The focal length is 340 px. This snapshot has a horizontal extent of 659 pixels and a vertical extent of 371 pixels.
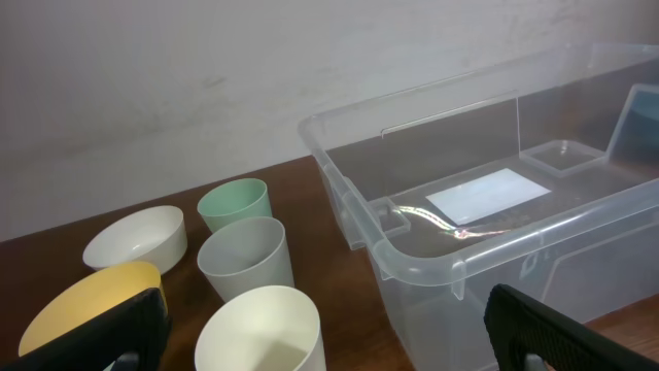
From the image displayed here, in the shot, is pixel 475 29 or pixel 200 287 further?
pixel 475 29

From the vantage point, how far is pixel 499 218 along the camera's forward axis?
0.368m

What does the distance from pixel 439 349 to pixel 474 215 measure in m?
0.212

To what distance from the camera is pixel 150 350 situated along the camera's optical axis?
8.6cm

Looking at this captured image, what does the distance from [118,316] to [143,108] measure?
0.555 m

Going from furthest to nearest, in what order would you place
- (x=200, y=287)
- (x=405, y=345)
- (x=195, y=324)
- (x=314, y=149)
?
(x=200, y=287), (x=195, y=324), (x=314, y=149), (x=405, y=345)

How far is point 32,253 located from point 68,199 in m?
0.100

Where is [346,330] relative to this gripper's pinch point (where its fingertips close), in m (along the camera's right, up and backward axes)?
(0.015, -0.091, -0.195)

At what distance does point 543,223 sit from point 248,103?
0.509 metres

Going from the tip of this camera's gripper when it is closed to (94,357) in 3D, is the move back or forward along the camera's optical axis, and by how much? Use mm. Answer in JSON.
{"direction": "back", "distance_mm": 29}

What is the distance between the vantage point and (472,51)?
2.045 ft

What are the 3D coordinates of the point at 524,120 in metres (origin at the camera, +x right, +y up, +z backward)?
(0.263, 0.090, -0.450)

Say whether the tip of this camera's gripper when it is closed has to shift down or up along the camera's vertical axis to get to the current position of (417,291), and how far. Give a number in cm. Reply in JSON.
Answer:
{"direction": "down", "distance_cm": 2.1}

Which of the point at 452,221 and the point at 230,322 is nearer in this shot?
the point at 230,322

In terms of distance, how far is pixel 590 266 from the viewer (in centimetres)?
20.2

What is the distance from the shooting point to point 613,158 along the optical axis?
16.39 inches

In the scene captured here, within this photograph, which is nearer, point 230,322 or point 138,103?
point 230,322

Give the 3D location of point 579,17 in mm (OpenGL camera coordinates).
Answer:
(482, 328, -641)

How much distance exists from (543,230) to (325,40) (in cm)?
49.5

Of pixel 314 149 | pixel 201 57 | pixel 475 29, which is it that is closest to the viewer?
pixel 314 149

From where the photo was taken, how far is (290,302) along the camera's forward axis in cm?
23.3

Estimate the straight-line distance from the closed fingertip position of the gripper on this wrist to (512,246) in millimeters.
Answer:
100

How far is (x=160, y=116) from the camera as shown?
552 millimetres

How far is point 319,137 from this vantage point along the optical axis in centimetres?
38.4

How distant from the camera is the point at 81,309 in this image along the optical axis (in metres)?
0.343

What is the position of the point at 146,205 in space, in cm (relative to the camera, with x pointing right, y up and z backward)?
(-32.7, -3.4, -59.2)

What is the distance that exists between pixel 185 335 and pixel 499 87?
454mm
